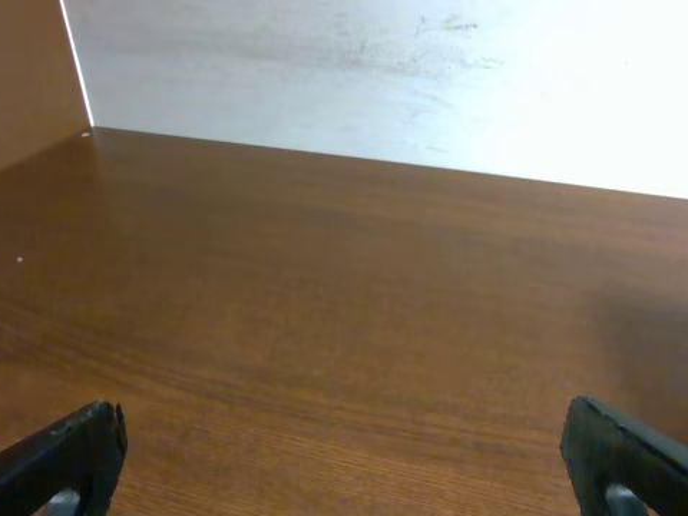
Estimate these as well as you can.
Is it the point at column 575, row 291 or the point at column 70, row 439 that's closer to the camera? Answer in a sentence.
Answer:
Weighing the point at column 575, row 291 against the point at column 70, row 439 for camera distance, the nearer is the point at column 70, row 439.
Is it the point at column 445, row 281 or the point at column 595, row 416 that's closer to the camera? Answer in a sentence.
Answer:
Weighing the point at column 445, row 281 against the point at column 595, row 416 for camera distance, the nearer is the point at column 595, row 416.
Is it the point at column 291, row 359 or the point at column 681, row 73 that's closer to the camera? Answer in a sentence.
Answer:
Weighing the point at column 291, row 359 against the point at column 681, row 73 for camera distance, the nearer is the point at column 291, row 359.
If I drew a straight line from the point at column 381, row 32 to the point at column 70, row 439, how long would it be? Answer in a sentence.
Answer:
The direct distance between the point at column 381, row 32 and the point at column 70, row 439 works out to 22.1 in.
What is the depth value of the point at column 381, row 32? Answer in a sentence.
Answer:
In camera coordinates, the point at column 381, row 32 has a depth of 21.5 in.
Checking: how far is the point at column 445, row 281 from the point at column 575, row 291? Answer in a sentence.
Answer:
Measured in 3D, the distance from the point at column 445, row 281 to the point at column 575, row 291 is 4.5 in.
What is the direct line distance between the point at column 291, row 359 and the point at column 595, row 416? Answer in a sentence.
Answer:
distance from the point at column 291, row 359 to the point at column 595, row 416 is roughly 10.4 in
